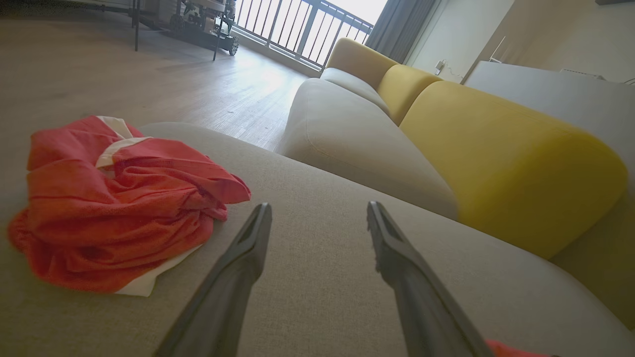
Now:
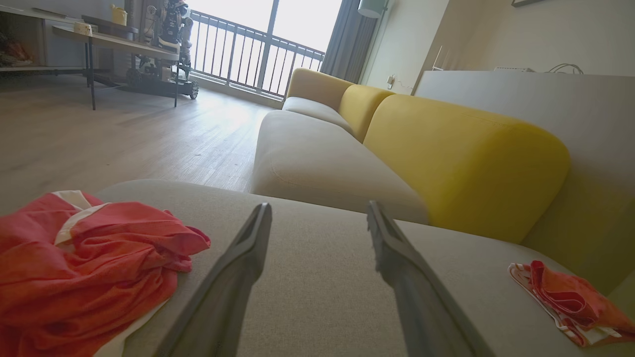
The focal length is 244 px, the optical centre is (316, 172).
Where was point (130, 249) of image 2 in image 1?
[172, 185]
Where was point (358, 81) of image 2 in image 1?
[403, 61]
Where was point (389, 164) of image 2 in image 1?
[423, 153]
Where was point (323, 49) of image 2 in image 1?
[372, 22]
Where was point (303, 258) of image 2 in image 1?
[336, 230]
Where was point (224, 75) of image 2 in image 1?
[265, 35]
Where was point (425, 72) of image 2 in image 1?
[481, 62]
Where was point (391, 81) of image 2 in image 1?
[440, 66]
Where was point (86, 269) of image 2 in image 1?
[126, 198]
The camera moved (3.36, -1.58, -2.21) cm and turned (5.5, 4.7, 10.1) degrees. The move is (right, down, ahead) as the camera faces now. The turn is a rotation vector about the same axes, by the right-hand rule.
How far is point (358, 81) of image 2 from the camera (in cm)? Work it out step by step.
Match in image 1: (403, 61)
Lens distortion: small
Corrected for the turn = (403, 61) rotated by (-5.5, -4.7, -10.1) degrees = (361, 79)
Shift in x = 361 - 358 = 3 px, too small to triangulate
Depth: about 319.1 cm
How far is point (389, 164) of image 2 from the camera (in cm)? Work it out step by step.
Match in image 1: (423, 153)
Lens distortion: small
Corrected for the turn = (423, 153) rotated by (-5.5, -4.7, -10.1) degrees = (397, 161)
Shift in x = 397 - 389 = 8 px, too small to triangulate
Depth: about 119.6 cm
